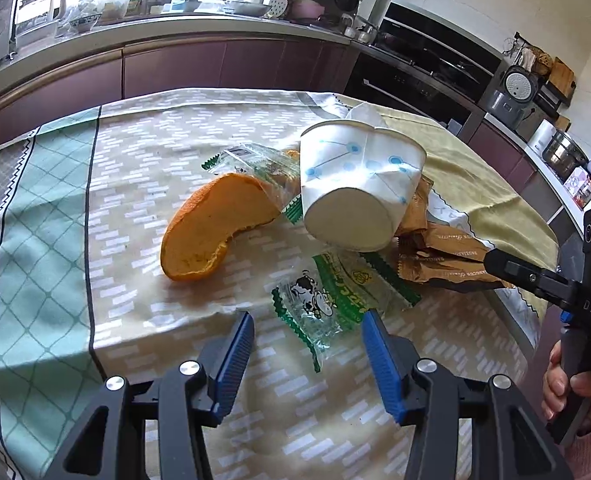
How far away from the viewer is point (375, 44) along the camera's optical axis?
1320mm

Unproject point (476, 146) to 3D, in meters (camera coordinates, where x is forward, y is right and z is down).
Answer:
(1.223, 1.044, -0.559)

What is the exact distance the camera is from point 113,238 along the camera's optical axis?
0.444 ft

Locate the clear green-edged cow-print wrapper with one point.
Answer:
(331, 302)

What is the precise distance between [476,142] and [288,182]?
157.5 cm

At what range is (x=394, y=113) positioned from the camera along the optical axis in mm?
458

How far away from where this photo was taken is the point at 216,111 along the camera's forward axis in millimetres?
267

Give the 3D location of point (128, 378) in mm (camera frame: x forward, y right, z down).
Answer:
(91, -76, 61)

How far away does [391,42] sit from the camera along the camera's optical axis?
125.0cm

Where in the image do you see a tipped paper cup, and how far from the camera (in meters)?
(357, 186), 0.126 meters

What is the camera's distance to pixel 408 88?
4.226 feet

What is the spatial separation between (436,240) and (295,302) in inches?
4.50

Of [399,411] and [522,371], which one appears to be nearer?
[399,411]

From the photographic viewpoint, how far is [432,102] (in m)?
1.268

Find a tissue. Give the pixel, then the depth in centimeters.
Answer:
(366, 115), 23.8 centimeters

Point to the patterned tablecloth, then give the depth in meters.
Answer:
(141, 151), 0.194 meters

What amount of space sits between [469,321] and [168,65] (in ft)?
2.456

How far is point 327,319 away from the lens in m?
0.127

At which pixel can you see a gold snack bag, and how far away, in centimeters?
(439, 259), 17.0 centimeters

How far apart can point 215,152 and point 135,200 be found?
85mm

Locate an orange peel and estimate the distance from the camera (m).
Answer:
(206, 233), 0.136 m

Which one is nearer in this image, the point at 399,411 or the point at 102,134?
the point at 399,411

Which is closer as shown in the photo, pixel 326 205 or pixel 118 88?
pixel 326 205
